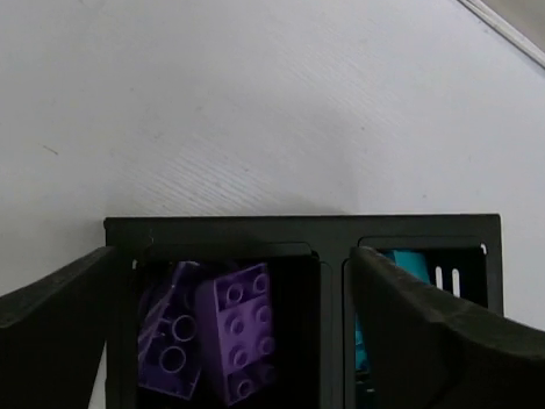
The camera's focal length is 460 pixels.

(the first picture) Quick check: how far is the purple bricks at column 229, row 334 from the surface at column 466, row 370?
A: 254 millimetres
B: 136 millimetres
B
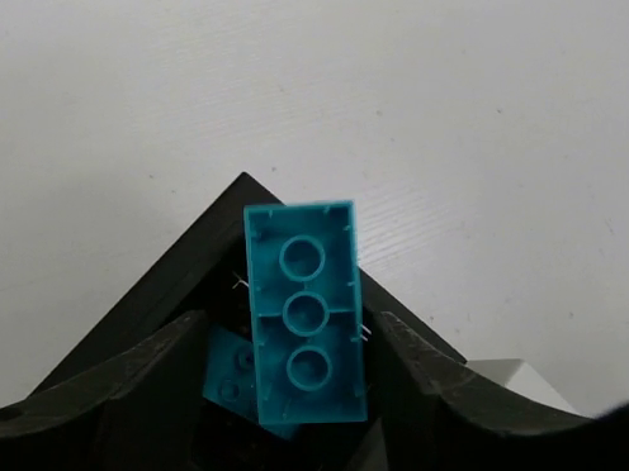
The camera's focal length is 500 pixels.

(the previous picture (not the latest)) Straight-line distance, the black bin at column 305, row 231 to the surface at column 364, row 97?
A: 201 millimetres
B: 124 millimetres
A
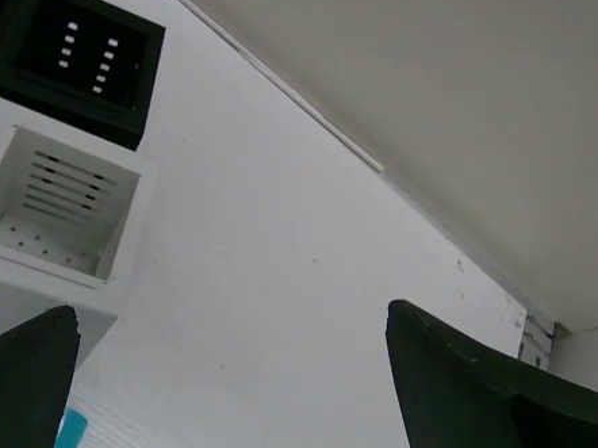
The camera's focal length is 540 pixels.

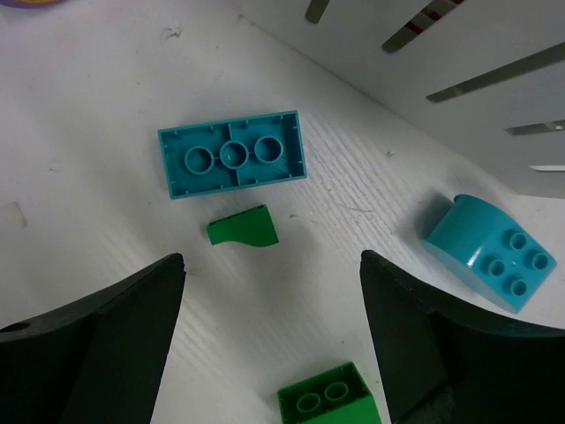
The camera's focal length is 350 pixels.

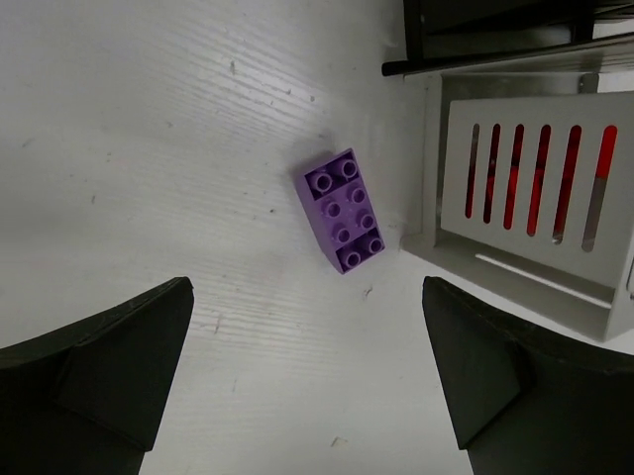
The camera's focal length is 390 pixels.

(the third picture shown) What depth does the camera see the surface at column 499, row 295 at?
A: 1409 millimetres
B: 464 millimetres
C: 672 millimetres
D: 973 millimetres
C
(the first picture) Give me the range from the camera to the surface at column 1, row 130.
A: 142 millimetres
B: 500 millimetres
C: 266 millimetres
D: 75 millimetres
C
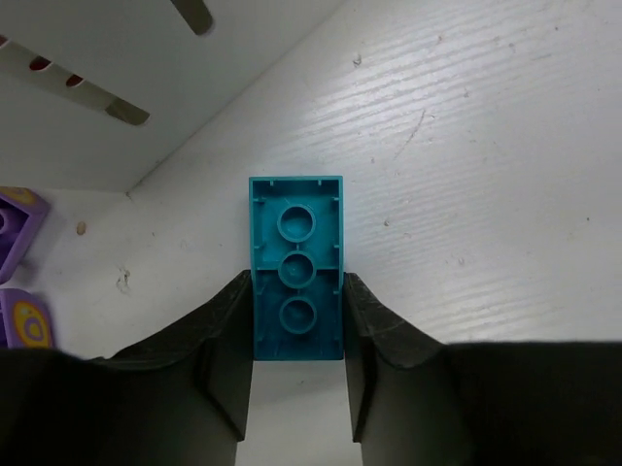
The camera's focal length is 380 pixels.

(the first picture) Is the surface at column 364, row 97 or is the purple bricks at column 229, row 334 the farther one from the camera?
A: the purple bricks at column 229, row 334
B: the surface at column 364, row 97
B
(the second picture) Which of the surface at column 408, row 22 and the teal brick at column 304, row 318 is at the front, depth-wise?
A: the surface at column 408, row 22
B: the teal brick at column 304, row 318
B
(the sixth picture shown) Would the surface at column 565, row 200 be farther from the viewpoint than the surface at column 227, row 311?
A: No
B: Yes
B
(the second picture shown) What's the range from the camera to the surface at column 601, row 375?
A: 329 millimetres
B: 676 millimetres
A
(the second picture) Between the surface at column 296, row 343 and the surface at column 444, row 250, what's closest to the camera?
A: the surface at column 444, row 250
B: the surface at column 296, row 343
B
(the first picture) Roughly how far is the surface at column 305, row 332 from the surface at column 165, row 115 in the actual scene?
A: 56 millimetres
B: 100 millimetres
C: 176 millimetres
C
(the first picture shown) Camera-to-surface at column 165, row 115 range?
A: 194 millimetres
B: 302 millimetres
B
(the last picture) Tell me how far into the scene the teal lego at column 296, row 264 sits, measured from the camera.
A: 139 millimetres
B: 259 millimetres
A
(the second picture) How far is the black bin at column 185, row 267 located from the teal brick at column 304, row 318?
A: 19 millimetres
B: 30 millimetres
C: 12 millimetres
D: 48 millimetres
D
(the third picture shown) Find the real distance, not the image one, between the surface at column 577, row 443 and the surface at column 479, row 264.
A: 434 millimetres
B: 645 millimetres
B
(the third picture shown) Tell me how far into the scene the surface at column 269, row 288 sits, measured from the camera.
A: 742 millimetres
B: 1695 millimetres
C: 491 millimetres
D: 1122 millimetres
C
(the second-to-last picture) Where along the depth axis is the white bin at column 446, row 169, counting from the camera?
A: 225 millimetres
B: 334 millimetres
A
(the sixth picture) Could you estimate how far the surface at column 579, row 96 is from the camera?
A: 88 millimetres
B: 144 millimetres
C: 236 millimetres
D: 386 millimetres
B
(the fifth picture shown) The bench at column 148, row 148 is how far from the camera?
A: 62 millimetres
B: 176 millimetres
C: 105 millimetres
B
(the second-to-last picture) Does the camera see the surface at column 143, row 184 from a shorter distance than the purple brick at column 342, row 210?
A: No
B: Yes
B
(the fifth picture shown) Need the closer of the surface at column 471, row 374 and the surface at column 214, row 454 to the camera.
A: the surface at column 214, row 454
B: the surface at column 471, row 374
B
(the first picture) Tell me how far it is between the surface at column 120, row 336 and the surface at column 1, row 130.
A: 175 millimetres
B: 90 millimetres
A
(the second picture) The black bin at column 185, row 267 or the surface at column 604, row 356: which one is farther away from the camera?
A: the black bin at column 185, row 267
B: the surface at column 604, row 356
B
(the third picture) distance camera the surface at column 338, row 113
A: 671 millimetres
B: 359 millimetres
A
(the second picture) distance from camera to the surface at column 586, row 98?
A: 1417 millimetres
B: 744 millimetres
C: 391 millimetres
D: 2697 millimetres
C
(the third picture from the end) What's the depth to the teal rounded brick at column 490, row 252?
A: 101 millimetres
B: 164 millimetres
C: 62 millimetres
B
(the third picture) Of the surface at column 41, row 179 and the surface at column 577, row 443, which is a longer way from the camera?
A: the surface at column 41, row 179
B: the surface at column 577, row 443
A
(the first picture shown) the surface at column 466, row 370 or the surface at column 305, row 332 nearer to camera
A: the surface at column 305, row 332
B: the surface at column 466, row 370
B
